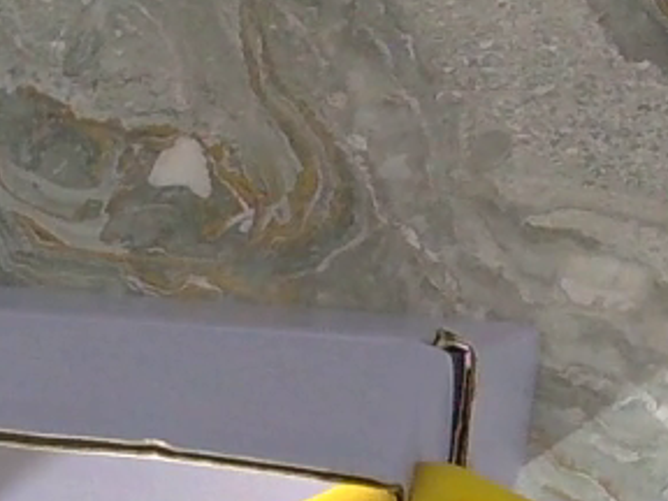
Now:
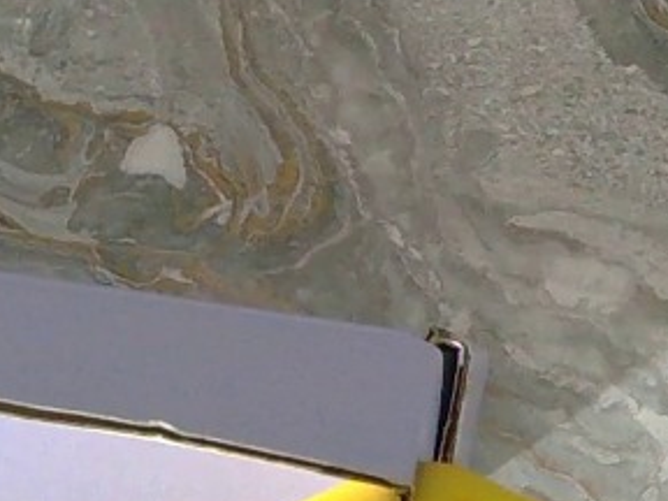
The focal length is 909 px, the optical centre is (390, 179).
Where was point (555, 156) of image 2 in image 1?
[568, 155]
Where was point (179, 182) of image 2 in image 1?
[204, 192]
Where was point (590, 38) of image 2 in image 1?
[601, 35]
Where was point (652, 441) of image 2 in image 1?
out of view
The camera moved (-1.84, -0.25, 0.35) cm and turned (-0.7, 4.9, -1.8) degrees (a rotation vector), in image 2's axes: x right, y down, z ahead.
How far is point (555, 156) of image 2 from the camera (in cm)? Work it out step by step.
Match in image 1: (568, 155)
Lens distortion: small
With the camera's turn undone = (568, 155) rotated by (0.7, -4.9, 1.8) degrees = (489, 149)
Shift in x = 489 − 555 = -66 px
Pixels from centre = 489 − 390 = 99 px
Depth = (focal length × move right − pixels from centre × move ahead) / shift = (909 × (-1.84) − 99 × 0.35) / (-66) = (-1672.56 − 34.65) / (-66) = -1707.21 / (-66) = 25.9 cm
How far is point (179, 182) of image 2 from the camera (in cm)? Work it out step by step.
Match in image 1: (204, 192)
Lens distortion: small
With the camera's turn undone = (204, 192) rotated by (0.7, -4.9, 1.8) degrees = (121, 174)
Shift in x = 121 − 179 = -58 px
Pixels from centre = 121 − 390 = -269 px
Depth = (focal length × move right − pixels from centre × move ahead) / shift = (909 × (-1.84) − (-269) × 0.35) / (-58) = (-1672.56 − (-94.15)) / (-58) = -1578.41 / (-58) = 27.2 cm
